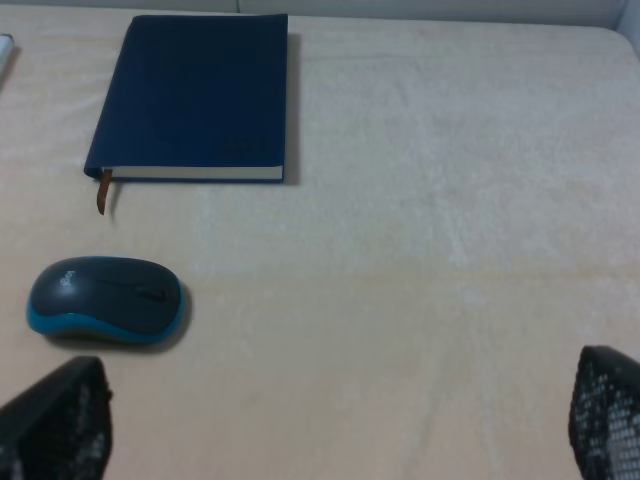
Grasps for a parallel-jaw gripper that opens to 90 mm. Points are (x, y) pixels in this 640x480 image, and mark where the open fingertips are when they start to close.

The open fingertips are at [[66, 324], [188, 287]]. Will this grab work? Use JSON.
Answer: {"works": false, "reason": "finger_hits_object"}

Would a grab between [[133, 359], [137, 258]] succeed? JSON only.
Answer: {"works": true}

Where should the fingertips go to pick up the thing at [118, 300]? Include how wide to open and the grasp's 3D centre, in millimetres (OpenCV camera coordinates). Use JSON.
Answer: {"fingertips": [[94, 367], [99, 253]], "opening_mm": 89, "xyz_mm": [-146, 42, 401]}

